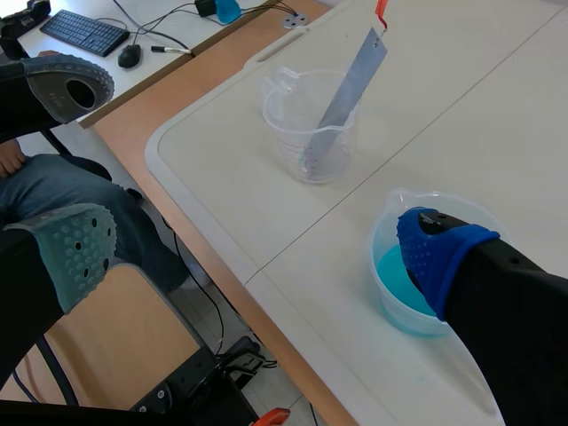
1. Turning the camera which way, right or left, would succeed in moving the keyboard at (93, 35) toward the centre of the frame?
left
2. To lose sight of the mouse as quickly as possible by panning, which way should the camera go, right or left?
right
3. Drag the keyboard at (93, 35) horizontally toward the nearest side edge of the frame. Which of its sides is at the back, left or right?
right
4. If the camera had to face away from the mouse, which way would it rotate, left or right?
right
